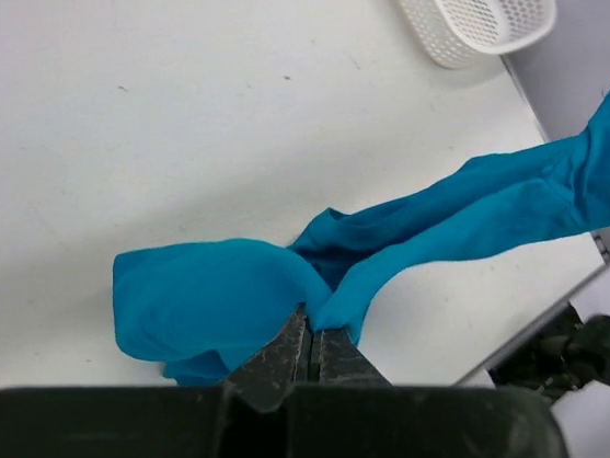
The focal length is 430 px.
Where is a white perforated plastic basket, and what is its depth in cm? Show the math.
Pixel: (509, 30)
Endpoints: (417, 34), (545, 34)
Apparent size = 545 - 417 = 128 px
True size: about 19.7 cm
Depth = focal length * true size / apparent size = 430 * 19.7 / 128 = 66.2 cm
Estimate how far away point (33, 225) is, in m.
0.45
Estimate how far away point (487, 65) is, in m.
0.72
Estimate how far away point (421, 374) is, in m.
0.59
